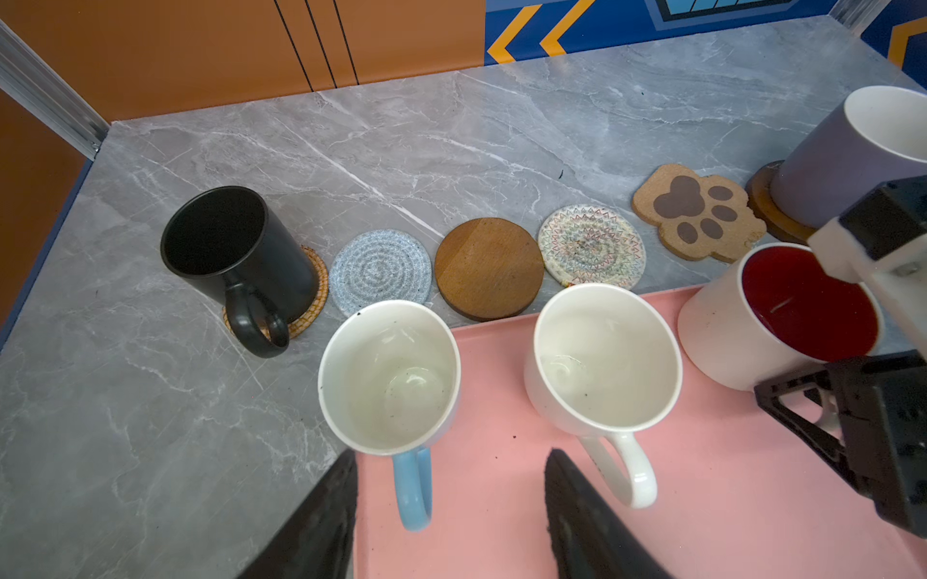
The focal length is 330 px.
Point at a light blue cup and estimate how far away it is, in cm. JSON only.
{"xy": [391, 375], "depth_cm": 28.2}
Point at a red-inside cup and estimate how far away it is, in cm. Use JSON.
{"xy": [782, 316], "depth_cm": 25.3}
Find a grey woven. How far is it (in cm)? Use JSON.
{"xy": [380, 270], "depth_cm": 33.4}
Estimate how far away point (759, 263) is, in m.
0.234
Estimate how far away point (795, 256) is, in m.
0.228
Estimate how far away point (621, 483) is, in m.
0.185
